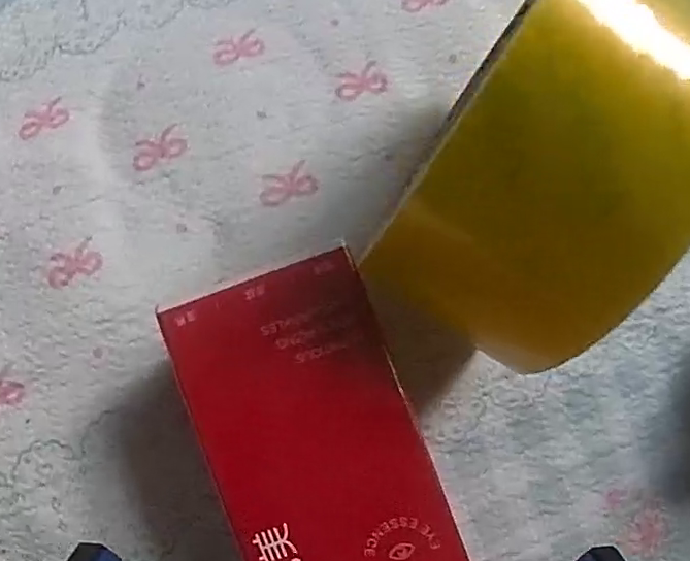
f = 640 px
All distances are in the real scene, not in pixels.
Prompt: Please determine how far apart the spot at <577, 151> and the spot at <439, 315> are. Answer in a sentence.
Response: From the spot at <577, 151> to the spot at <439, 315> it is 47 mm.

Prompt: What's the camera depth reading for the spot at <439, 315>? Answer in a sentence.
Response: The spot at <439, 315> lies at roughly 124 mm from the camera.

Prompt: Tell me the distance from the viewpoint to the spot at <297, 218>. Answer in a sentence.
Response: The camera sees the spot at <297, 218> at a depth of 166 mm.

Prompt: Could you check which is nearer to the camera, the spot at <675, 235> or the spot at <406, 485>? Answer in a sentence.
Response: Of the spot at <675, 235> and the spot at <406, 485>, the lower depth value goes to the spot at <675, 235>.

Prompt: quick q: the spot at <668, 324> farther from cam than the spot at <577, 151>?
Response: Yes.

Prompt: For this image, determine the depth of the spot at <302, 77>. Answer in a sentence.
Response: The distance from the camera to the spot at <302, 77> is 177 mm.

